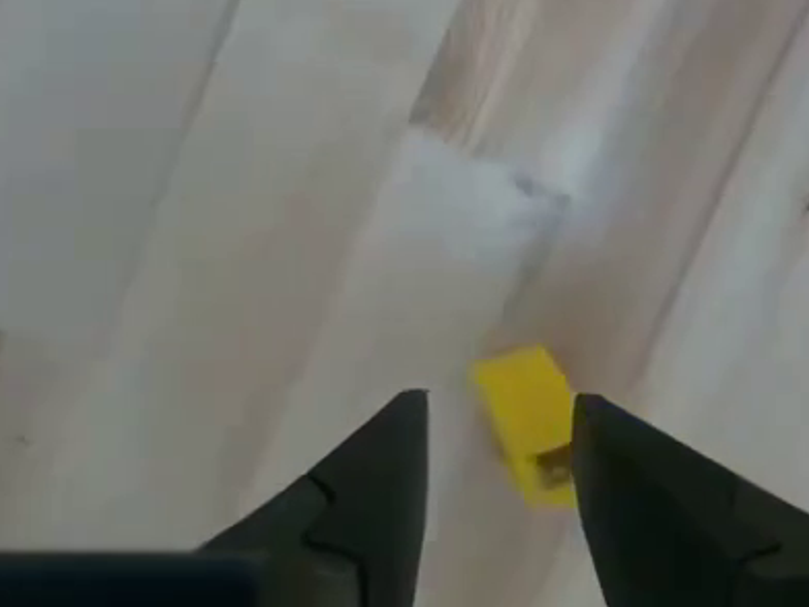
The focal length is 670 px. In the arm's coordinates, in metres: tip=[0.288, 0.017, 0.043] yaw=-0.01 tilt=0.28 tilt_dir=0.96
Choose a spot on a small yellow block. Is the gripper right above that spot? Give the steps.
Small yellow block: pixel (525, 422)
Where the gripper would land: (446, 350)
Error right in the picture ≈ 0.014 m
Error up in the picture ≈ -0.012 m
Picture right, in the arm's axes = (cos(yaw), sin(yaw)) = (cos(-0.01), sin(-0.01)) = (1.000, -0.010)
Picture up, in the arm's axes = (-sin(yaw), cos(yaw)) = (0.010, 1.000)
Move = error right * picture right + error up * picture up = 0.014 * (1.000, -0.010) + (-0.012) * (0.010, 1.000) = (0.014, -0.012) m
Target = tip + move = (0.288, 0.017) + (0.014, -0.012) = (0.302, 0.005) m
Distance to move = sqrt(0.014^2 + (-0.012)^2) = 0.018 m
Lined up (within 0.02 m)? 0.018 < 0.02, so yes
